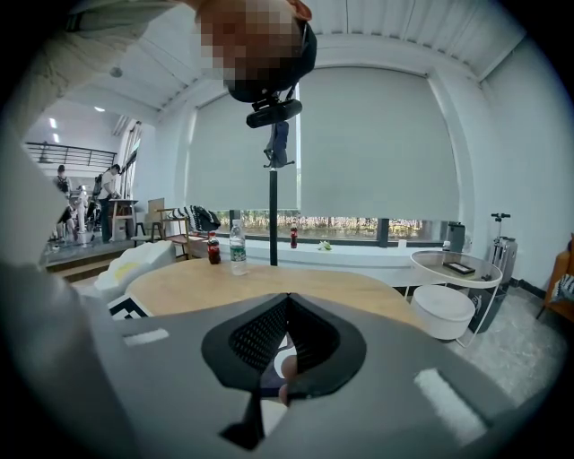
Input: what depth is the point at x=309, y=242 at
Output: 1.362 m
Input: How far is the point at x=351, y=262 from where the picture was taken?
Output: 1.004 m
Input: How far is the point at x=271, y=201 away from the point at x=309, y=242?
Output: 0.707 m
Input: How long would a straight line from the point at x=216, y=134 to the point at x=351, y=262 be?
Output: 2.179 m
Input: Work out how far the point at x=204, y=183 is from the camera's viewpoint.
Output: 1.607 m
